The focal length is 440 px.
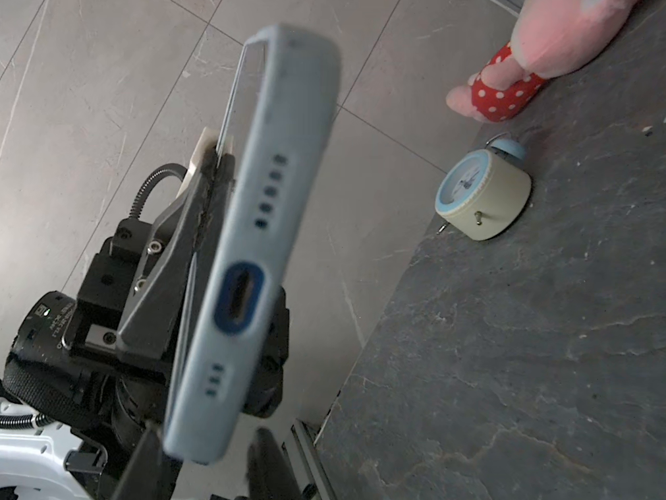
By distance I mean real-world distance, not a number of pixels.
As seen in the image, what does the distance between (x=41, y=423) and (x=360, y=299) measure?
52.3cm

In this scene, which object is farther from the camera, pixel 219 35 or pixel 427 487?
pixel 219 35

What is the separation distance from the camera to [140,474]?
7.5 centimetres

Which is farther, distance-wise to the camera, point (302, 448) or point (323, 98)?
point (302, 448)

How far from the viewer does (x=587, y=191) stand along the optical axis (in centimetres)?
46.4

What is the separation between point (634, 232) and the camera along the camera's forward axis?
0.403 meters

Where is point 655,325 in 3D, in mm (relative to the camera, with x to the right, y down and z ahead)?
(195, 40, 358)

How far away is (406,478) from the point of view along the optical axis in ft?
1.571

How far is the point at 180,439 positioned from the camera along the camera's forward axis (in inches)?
2.97

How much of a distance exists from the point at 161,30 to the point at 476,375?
1.996ft

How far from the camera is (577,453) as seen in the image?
35.8cm

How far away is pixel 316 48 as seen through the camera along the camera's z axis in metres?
0.063

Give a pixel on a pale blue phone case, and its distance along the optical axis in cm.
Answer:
[261, 221], 6.6 cm

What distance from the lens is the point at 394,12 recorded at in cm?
74.2

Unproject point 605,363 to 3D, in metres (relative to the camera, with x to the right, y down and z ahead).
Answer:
(0.173, 0.068, 0.373)

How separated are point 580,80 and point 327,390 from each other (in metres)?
0.516

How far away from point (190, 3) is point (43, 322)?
58.8 centimetres

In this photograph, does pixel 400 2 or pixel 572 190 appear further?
pixel 400 2
